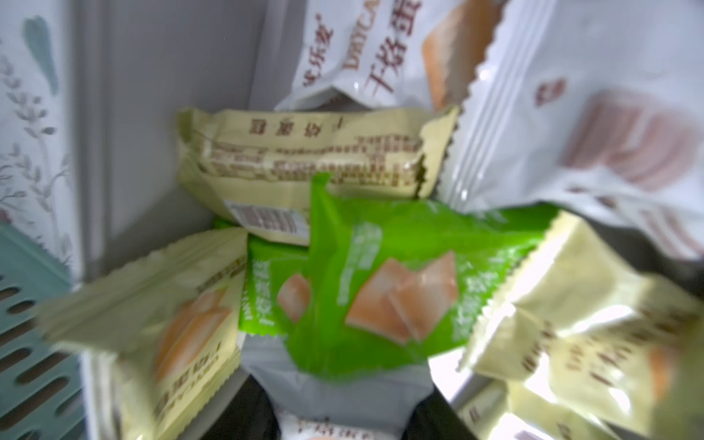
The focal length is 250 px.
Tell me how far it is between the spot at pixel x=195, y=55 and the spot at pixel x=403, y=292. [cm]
7.9 centimeters.
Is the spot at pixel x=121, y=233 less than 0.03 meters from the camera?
No.
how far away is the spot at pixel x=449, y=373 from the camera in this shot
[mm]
104 millimeters.
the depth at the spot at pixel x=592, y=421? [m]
0.084 meters.
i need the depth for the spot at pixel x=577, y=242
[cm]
6.3 centimeters.
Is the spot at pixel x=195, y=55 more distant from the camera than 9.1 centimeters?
No.
